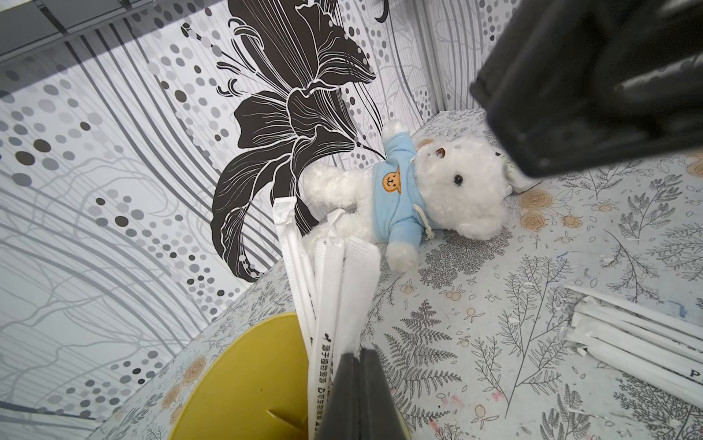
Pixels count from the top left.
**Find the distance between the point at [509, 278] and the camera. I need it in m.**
approximately 0.289 m

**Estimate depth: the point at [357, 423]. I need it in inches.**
approximately 2.5 in

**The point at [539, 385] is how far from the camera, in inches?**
approximately 8.4 in

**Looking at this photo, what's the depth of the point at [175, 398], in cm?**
approximately 36.7 cm

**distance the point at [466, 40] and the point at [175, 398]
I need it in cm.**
approximately 86.7 cm

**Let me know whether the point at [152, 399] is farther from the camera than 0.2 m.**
yes

